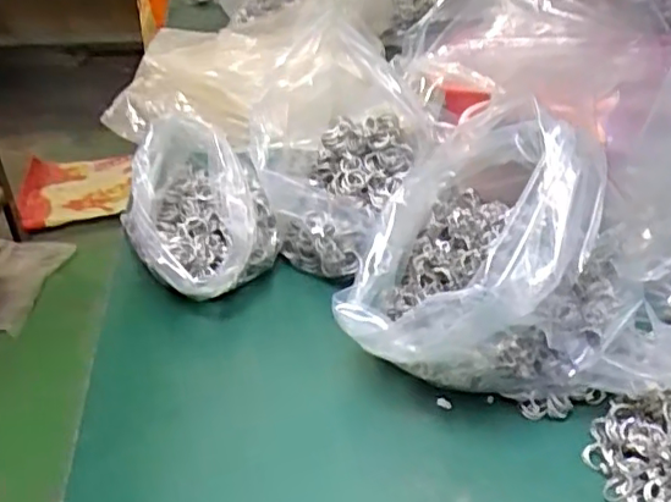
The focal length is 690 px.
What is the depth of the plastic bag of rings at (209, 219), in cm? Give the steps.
Opposite edges: (198, 121), (198, 300)
Physical size ~ 16.2 cm
Size in the image = 300 - 121 = 179 px
Depth = focal length * physical size / size in the image = 690 * 16.2 / 179 = 62.4 cm
